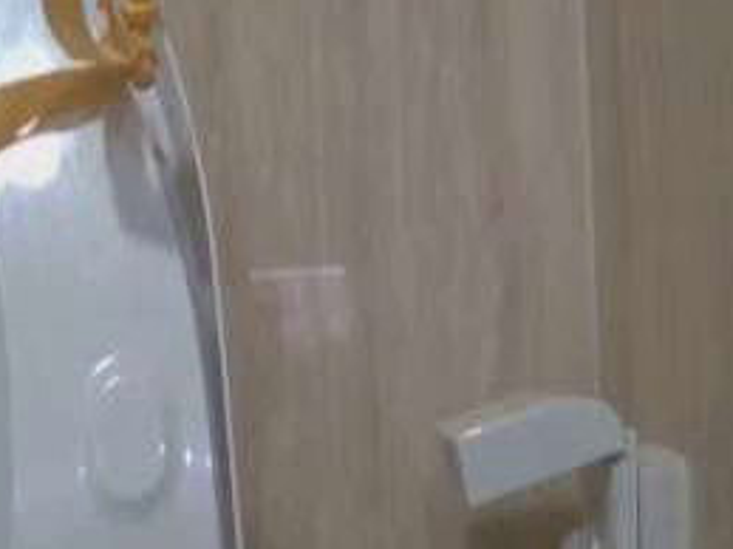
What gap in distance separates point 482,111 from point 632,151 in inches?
5.09

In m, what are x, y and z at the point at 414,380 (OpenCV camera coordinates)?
(0.038, 0.065, 0.741)

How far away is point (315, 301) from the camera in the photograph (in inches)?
29.17

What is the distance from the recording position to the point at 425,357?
0.74 m

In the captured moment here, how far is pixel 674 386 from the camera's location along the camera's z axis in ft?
2.15

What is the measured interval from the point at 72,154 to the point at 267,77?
39.0cm

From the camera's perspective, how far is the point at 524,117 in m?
0.78

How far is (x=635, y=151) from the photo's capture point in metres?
0.71

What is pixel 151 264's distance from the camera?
1.226 ft

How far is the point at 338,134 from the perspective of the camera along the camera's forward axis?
76.3 cm

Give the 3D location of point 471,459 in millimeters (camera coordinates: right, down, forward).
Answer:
(63, 85, 550)

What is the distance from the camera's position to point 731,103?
571 millimetres

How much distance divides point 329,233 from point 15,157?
38.6cm

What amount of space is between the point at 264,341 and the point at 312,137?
0.430 ft

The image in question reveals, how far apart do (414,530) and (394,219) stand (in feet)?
0.62

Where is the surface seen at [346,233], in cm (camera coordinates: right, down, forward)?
(-1.7, -2.3, 75.2)

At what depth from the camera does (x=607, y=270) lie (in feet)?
2.51
